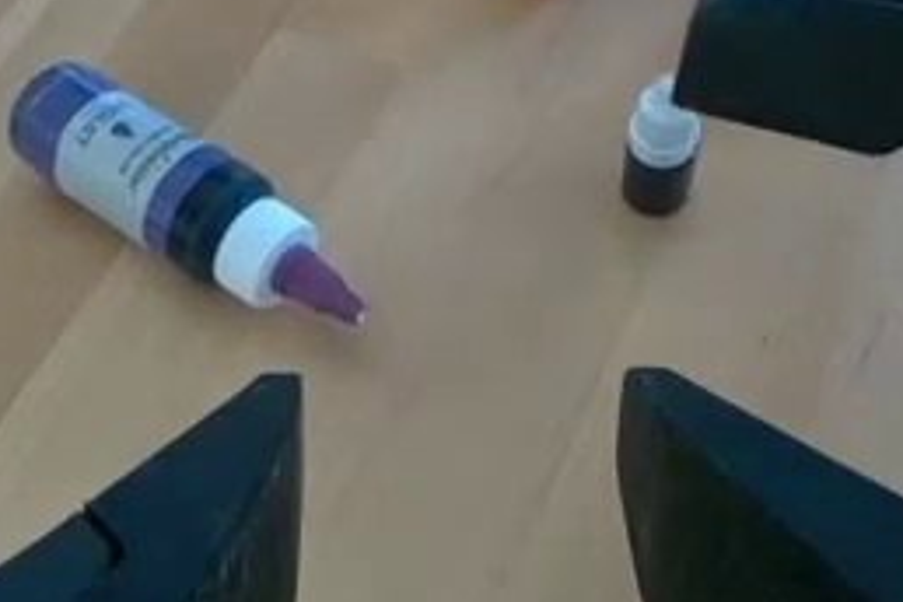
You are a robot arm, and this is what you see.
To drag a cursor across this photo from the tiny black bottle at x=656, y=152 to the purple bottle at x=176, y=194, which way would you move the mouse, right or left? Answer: left
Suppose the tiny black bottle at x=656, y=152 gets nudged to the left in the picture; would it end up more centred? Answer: yes
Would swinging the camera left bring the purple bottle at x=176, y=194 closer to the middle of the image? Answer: yes
